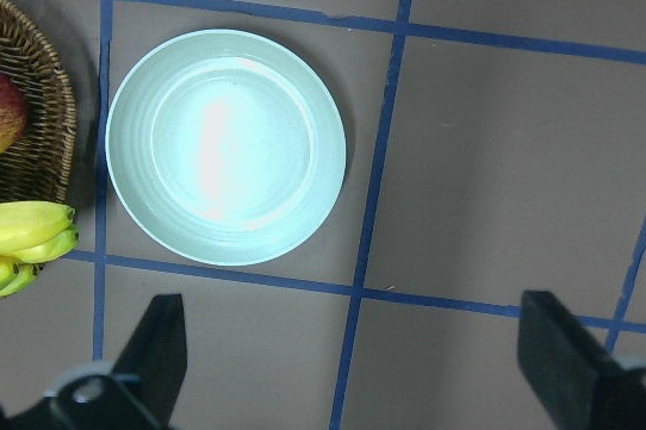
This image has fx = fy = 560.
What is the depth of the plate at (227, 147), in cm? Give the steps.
Actual size ≈ 19.7 cm
Edges: (105, 147), (346, 147)
Apparent size = 346 - 105 = 241 px
Depth = focal length * actual size / apparent size = 560 * 19.7 / 241 = 45.8 cm
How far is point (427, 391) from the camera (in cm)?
53.6
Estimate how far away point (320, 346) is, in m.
0.528
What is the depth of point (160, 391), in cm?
12.2
